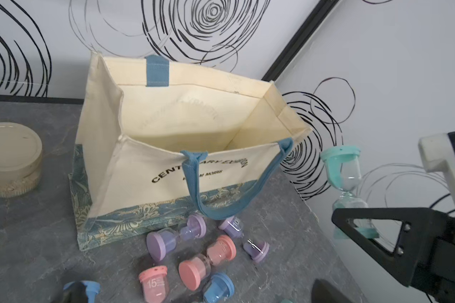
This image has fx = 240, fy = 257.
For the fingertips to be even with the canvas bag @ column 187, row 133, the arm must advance 357 mm.
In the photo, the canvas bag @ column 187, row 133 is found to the left of the gripper.
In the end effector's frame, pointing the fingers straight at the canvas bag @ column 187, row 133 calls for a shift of 20 mm left and 90 mm down.
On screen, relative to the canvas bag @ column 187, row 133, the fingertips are lower.
